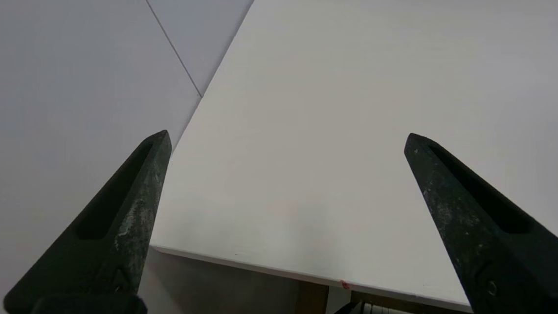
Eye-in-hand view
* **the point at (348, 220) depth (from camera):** 10 inches
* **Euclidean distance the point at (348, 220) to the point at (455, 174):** 6 inches
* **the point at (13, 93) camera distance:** 8 inches
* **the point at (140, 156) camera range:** 4 inches
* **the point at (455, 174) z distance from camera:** 4 inches
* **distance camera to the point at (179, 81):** 14 inches
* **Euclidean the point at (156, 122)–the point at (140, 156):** 10 inches
